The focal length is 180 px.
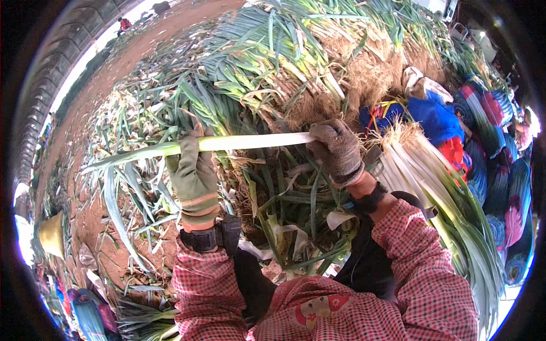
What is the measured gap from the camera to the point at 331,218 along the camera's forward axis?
0.592m

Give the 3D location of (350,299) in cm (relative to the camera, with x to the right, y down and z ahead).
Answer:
(13.6, 23.3, 24.7)

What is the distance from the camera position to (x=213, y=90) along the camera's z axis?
90.1cm

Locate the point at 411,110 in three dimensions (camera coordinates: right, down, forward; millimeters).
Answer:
(719, -356, 689)

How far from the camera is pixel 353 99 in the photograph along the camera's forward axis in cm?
80.8

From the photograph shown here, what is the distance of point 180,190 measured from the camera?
8.92 inches

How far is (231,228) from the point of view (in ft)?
0.874

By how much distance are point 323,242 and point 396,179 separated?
1.149 ft

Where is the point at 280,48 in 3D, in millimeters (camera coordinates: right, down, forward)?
(9, -619, 685)

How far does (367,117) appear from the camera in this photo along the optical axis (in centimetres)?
85.1

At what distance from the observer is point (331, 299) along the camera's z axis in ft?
0.884

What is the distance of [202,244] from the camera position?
0.788ft

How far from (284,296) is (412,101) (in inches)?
43.19

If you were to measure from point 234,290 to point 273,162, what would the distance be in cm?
57.9

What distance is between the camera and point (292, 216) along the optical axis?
2.248 ft
